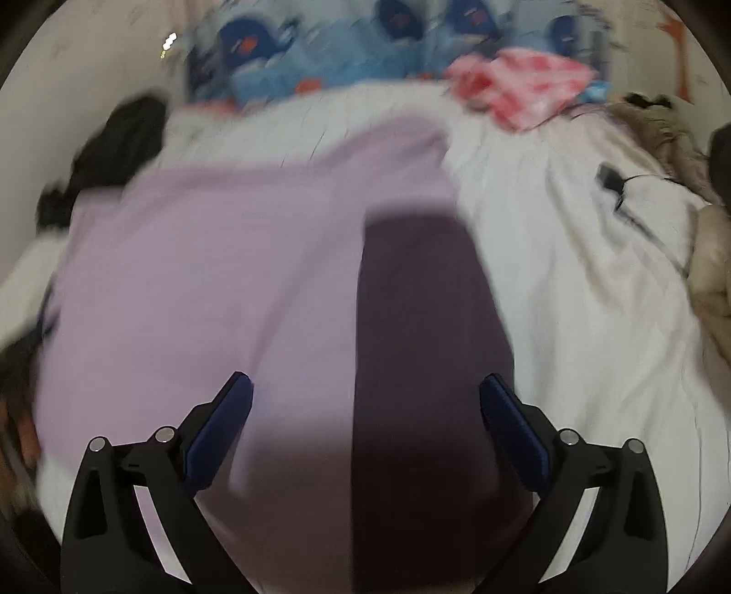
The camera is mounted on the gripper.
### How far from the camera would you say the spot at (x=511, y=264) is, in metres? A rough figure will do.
0.20 metres

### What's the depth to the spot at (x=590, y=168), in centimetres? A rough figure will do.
34 centimetres

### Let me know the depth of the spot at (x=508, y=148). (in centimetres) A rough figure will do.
40 centimetres

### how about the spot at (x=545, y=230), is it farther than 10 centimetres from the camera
Yes

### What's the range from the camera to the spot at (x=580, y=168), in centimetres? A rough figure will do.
34 centimetres

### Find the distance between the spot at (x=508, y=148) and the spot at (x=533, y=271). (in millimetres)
339 millimetres

